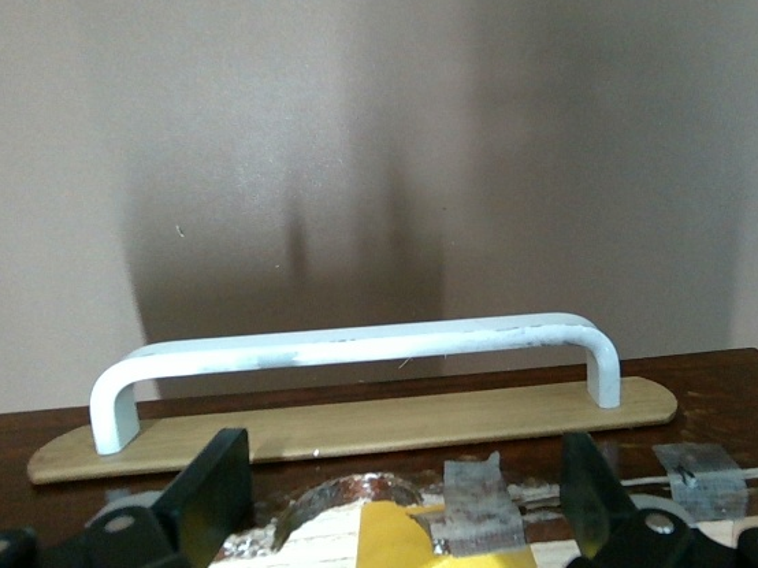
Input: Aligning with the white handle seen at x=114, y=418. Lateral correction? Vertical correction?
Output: 3.5 inches to the left and 0.4 inches up.
